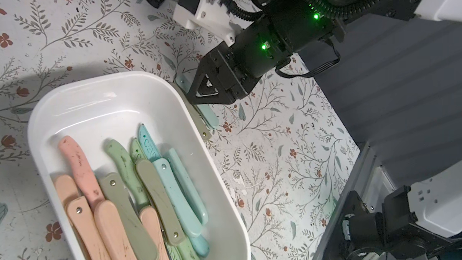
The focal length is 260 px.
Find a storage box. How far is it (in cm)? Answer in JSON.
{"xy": [98, 109], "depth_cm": 30.1}
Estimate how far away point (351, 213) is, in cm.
52.6
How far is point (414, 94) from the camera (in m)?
0.602
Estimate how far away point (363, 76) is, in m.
0.653
